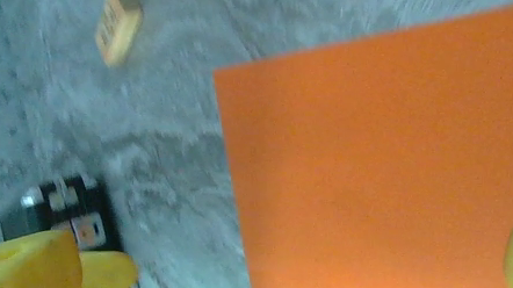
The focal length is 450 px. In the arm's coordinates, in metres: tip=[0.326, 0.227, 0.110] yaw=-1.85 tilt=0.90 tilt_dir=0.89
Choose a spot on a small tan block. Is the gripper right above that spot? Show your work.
Small tan block: pixel (118, 24)
Spot straight below the gripper: (494, 158)
Error right in the image: about -0.263 m
Error up in the image: about 0.046 m
Image right, in the arm's axes = (cos(yaw), sin(yaw)) = (cos(-1.85), sin(-1.85)) = (-0.276, -0.961)
Image up, in the arm's axes = (-sin(yaw), cos(yaw)) = (0.961, -0.276)
Move = error right * image right + error up * image up = -0.263 * (-0.276, -0.961) + 0.046 * (0.961, -0.276) = (0.117, 0.240) m
New position = tip + move = (0.326, 0.227) + (0.117, 0.240) = (0.443, 0.467) m
Distance to move = sqrt(0.117^2 + 0.240^2) = 0.267 m
Lined up (within 0.02 m)? 0.267 >= 0.02, so no
